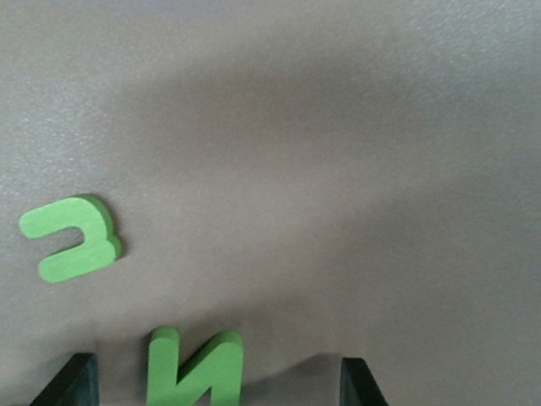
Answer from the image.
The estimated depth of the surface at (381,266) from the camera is 15.1 centimeters.
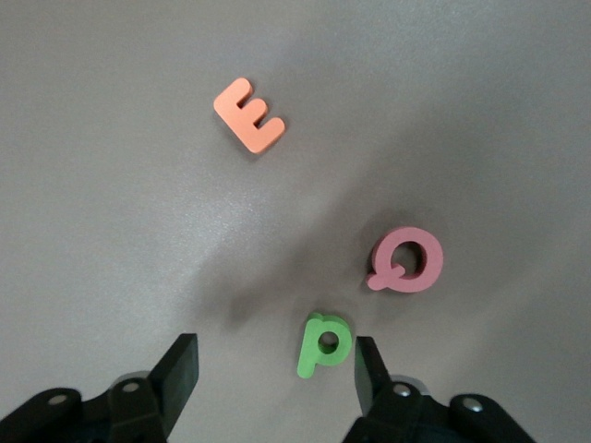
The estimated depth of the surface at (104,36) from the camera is 16.6 centimeters.
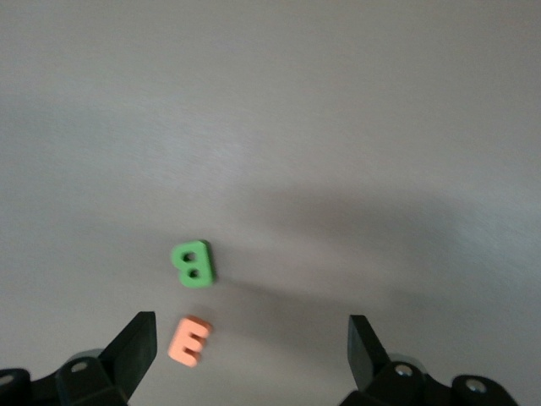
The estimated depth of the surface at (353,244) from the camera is 22.4 centimeters.
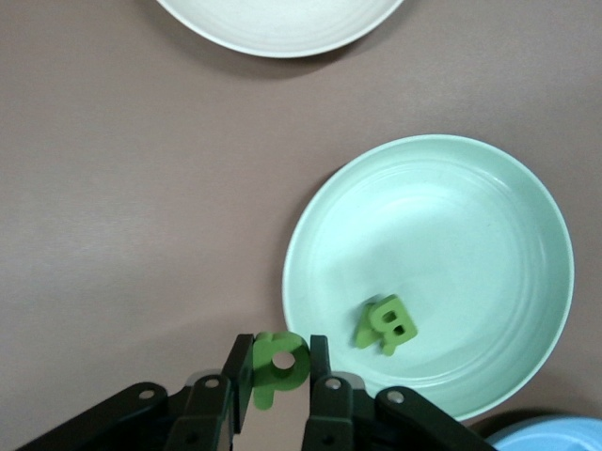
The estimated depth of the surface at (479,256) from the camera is 26.5 centimeters.
